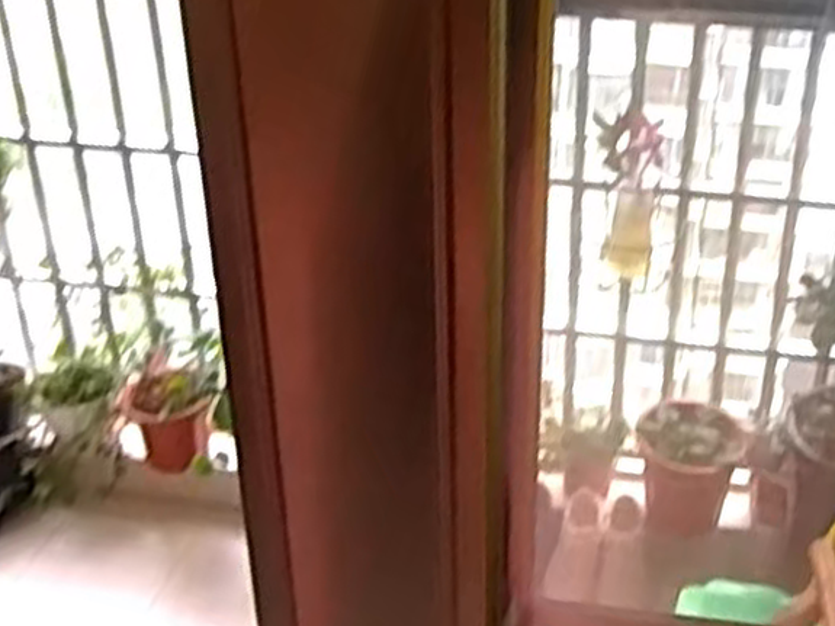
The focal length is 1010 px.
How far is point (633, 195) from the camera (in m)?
1.808
